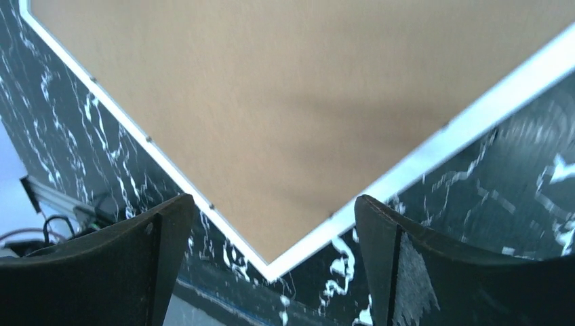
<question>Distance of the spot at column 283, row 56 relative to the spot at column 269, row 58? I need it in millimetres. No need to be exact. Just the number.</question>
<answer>12</answer>
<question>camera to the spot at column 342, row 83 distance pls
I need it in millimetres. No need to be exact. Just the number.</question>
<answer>192</answer>
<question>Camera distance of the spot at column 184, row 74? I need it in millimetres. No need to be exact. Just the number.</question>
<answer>260</answer>
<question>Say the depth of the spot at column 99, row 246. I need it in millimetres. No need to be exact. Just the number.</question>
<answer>79</answer>
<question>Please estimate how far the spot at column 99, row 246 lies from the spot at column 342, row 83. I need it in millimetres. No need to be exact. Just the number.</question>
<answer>161</answer>
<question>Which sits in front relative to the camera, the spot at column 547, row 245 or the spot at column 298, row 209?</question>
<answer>spot at column 547, row 245</answer>
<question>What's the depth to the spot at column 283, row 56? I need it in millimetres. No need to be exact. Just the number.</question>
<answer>205</answer>
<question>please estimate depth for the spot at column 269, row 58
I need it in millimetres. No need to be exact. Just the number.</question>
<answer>211</answer>
